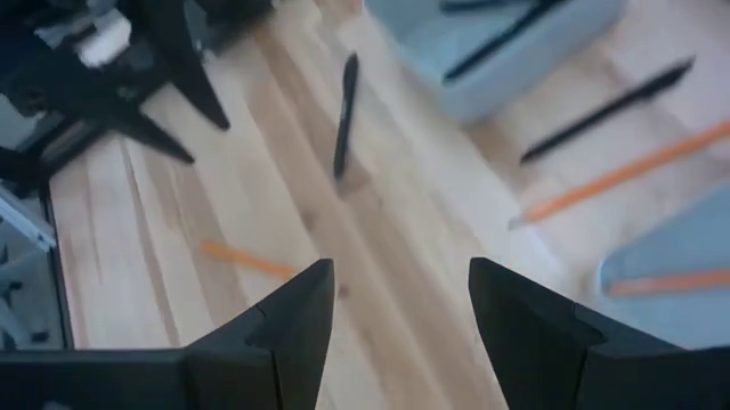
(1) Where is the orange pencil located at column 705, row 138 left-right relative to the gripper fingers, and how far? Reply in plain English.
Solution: I'd say 0.24 m to the right.
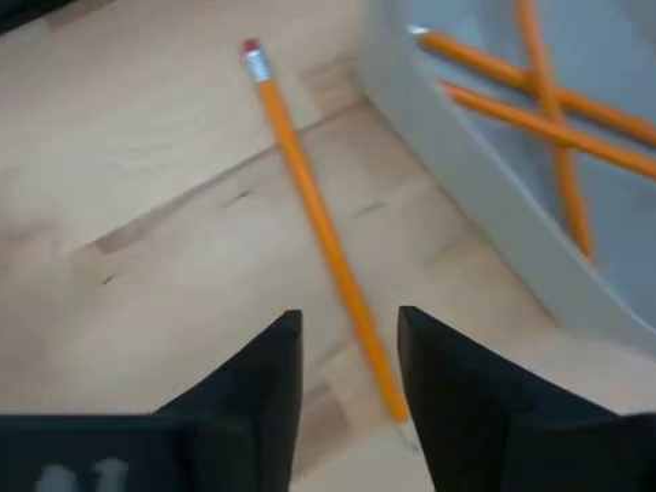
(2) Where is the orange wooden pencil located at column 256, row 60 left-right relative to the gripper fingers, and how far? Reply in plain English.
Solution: I'd say 0.03 m to the left.
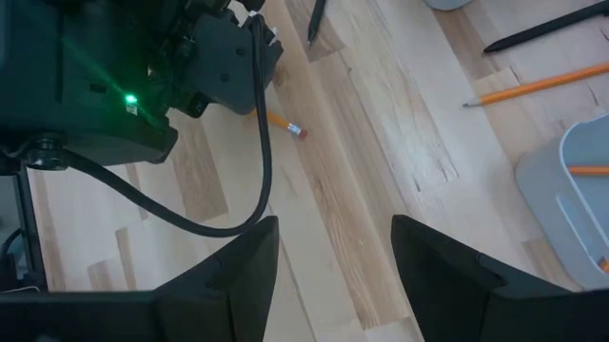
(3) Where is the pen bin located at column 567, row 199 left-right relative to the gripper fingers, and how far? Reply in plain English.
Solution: I'd say 0.16 m to the right.
